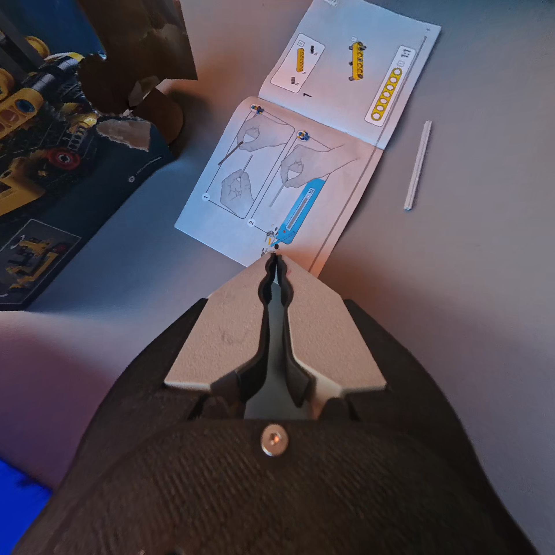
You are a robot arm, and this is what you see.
Between pixel column 202, row 401 and pixel column 533, row 254, what's closest to the camera?
A) pixel column 202, row 401
B) pixel column 533, row 254
A) pixel column 202, row 401

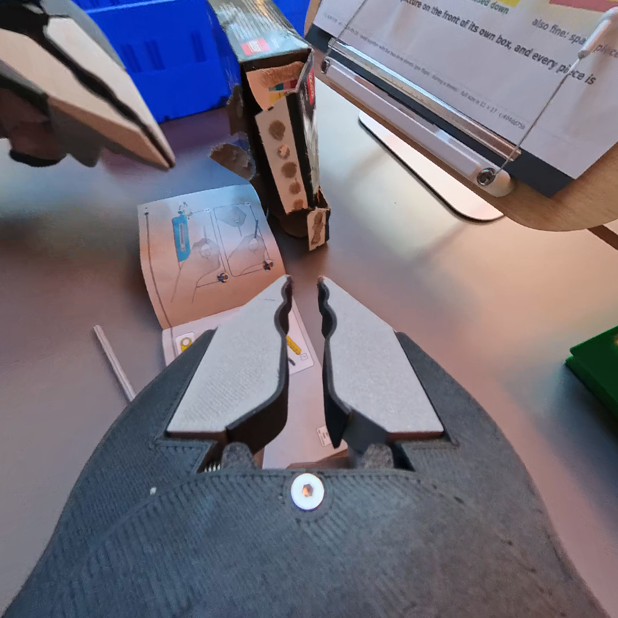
Between pixel column 163, row 438 and pixel column 525, row 458, what's closest to the camera?
A) pixel column 163, row 438
B) pixel column 525, row 458
A) pixel column 163, row 438

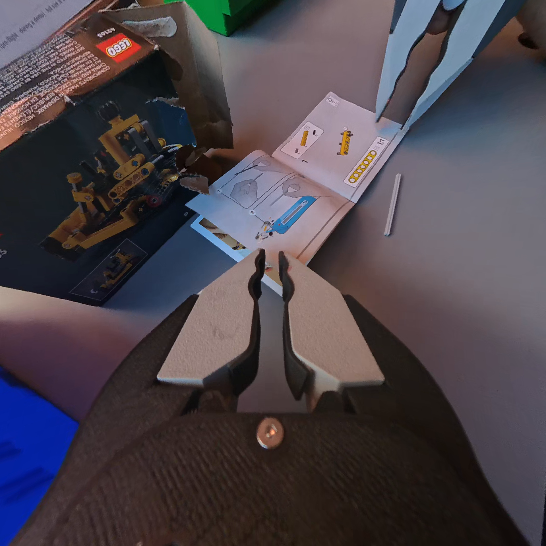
Between pixel column 172, row 86 and pixel column 263, row 113, what's closest to the camera?
A) pixel column 263, row 113
B) pixel column 172, row 86
B) pixel column 172, row 86

